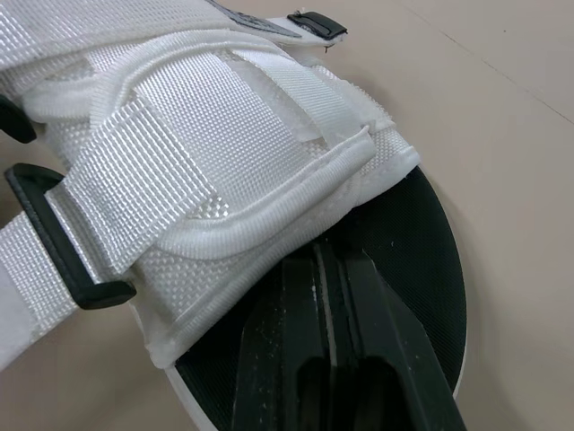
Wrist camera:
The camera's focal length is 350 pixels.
Is pixel x=285, y=130 more distant from the camera than 6 cm?
Answer:
yes
Please tell me the depth of pixel x=513, y=392 as seen from the camera.
Answer:
9 cm
Give me the depth of pixel x=289, y=147.
Answer:
8 cm
Please tell me the depth of pixel x=369, y=147 as seen from the camera.
Answer:
9 cm
Estimate the distance that separates pixel x=488, y=193 and pixel x=334, y=132.
Answer:
8 cm
Say how much deeper pixel x=488, y=193 sits than pixel x=334, y=132.
Answer:
4 cm
